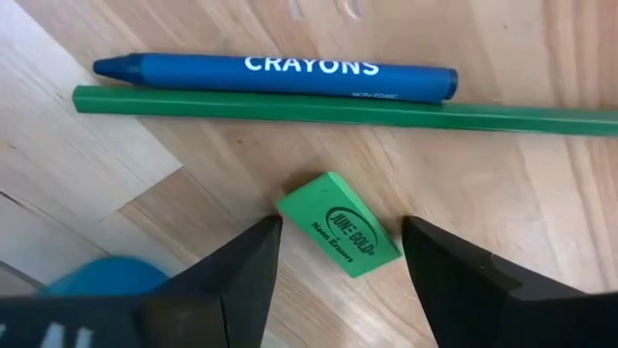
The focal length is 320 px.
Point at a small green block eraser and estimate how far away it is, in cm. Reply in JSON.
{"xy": [337, 237], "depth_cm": 10.0}
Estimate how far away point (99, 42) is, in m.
0.069
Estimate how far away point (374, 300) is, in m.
0.124
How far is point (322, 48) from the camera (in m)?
0.071
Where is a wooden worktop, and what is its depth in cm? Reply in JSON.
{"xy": [541, 222], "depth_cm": 10.3}
